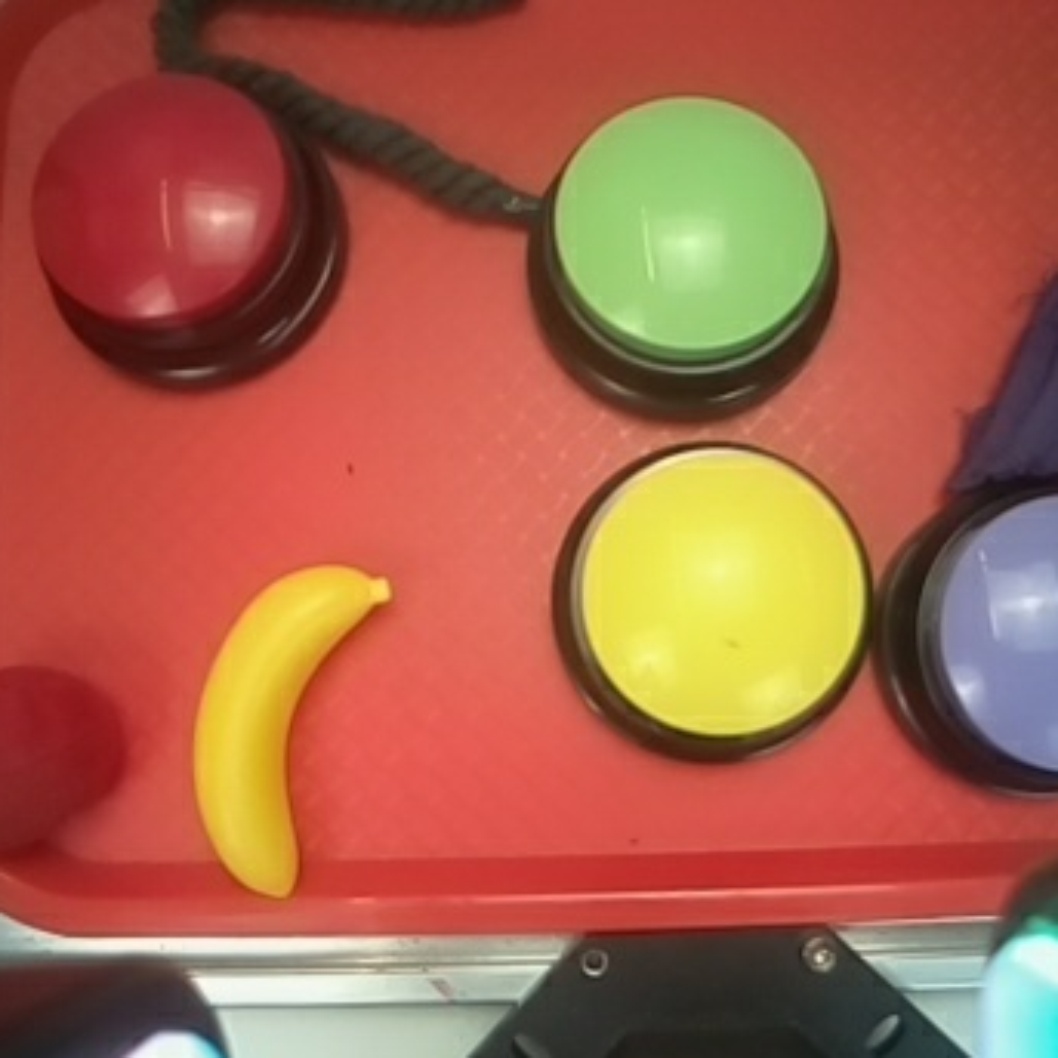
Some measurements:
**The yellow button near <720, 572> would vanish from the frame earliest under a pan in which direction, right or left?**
left

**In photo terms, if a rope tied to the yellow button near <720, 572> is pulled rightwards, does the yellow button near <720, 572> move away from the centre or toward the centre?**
away from the centre

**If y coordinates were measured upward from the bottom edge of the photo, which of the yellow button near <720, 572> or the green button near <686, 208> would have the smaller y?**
the yellow button

